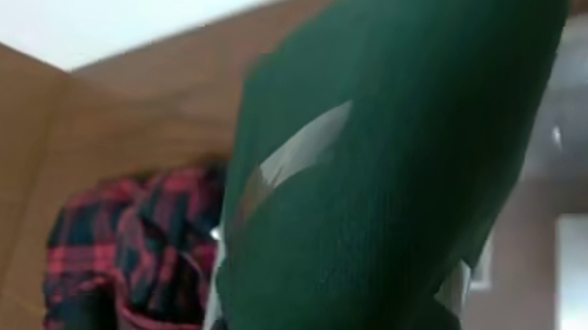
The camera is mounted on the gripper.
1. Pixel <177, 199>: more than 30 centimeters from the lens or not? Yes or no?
yes
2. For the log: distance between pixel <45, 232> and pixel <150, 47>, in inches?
11
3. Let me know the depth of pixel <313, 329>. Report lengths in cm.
7
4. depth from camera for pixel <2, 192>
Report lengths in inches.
31
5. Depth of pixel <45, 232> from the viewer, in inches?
29
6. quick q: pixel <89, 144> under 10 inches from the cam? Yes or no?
no
